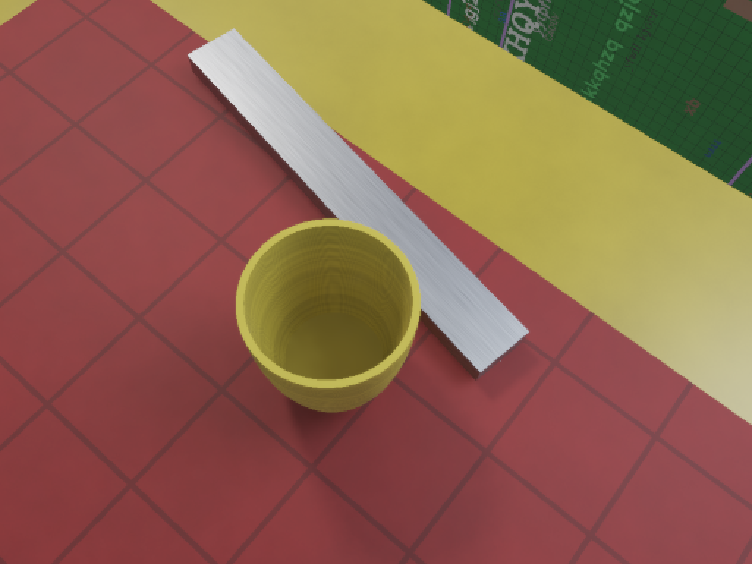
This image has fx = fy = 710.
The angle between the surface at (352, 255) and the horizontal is 86°.
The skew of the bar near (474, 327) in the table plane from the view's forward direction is 43°.
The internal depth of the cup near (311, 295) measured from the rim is 0.069 m.
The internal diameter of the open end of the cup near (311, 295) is 0.065 m.
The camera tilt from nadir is 25°.
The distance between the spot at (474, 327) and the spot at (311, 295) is 0.078 m.
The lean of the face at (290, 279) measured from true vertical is 7°.
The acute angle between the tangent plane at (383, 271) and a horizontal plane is 86°.
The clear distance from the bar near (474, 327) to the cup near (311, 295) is 0.016 m.
